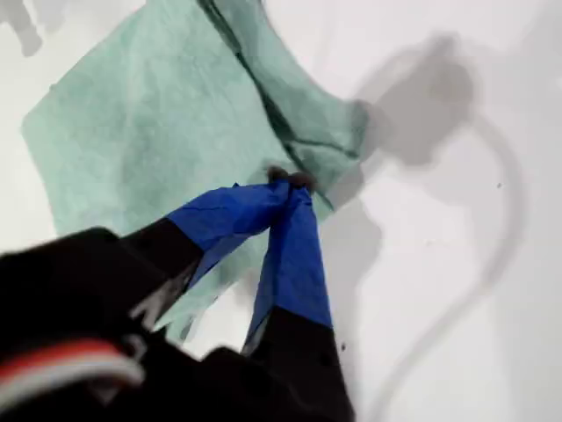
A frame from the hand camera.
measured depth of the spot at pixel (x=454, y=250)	20.7 cm
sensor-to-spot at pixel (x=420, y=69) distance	20.5 cm
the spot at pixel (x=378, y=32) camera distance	21.1 cm
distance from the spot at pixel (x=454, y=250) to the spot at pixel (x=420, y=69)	8.8 cm
